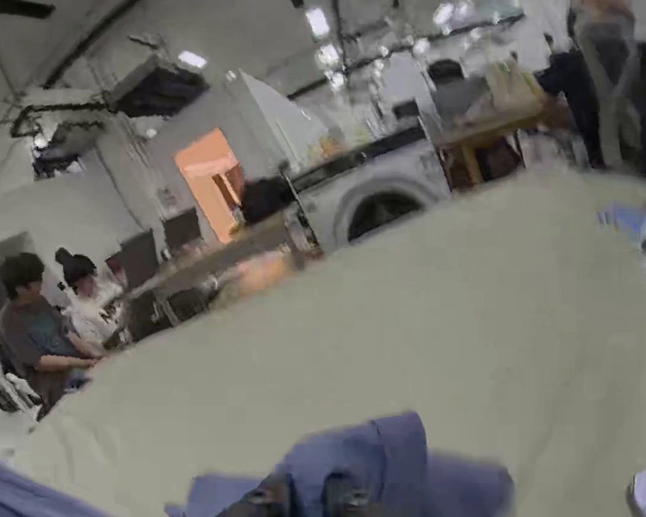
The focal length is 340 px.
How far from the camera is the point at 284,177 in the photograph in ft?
4.561

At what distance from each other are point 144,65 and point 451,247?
17.543ft

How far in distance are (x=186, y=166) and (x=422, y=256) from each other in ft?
19.434

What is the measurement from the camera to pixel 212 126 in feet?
18.462

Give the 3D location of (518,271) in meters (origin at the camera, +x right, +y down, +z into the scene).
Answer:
(0.302, 0.008, 0.481)

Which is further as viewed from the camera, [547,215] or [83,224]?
[83,224]

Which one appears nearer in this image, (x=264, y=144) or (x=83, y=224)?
(x=83, y=224)

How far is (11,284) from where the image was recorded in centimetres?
126.4

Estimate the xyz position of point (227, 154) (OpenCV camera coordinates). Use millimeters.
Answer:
(-1617, -1857, 5760)

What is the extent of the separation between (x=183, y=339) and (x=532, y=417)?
949 mm

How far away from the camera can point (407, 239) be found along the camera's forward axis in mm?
875

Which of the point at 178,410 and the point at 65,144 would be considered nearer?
the point at 178,410

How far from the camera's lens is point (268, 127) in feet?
18.455

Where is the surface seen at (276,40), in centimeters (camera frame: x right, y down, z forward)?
(-79.3, -415.6, 570.2)

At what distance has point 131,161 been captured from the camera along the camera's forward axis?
5296 mm

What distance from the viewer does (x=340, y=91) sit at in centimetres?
655.7

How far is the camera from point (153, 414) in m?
0.570

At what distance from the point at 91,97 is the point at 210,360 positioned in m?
5.186

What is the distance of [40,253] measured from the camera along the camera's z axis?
12.621ft

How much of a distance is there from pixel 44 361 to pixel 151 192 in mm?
4787

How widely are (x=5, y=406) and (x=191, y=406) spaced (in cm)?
408.2

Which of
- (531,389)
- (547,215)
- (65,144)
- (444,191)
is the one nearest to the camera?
(531,389)

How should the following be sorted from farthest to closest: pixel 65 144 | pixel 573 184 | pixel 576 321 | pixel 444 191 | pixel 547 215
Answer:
1. pixel 65 144
2. pixel 444 191
3. pixel 573 184
4. pixel 547 215
5. pixel 576 321
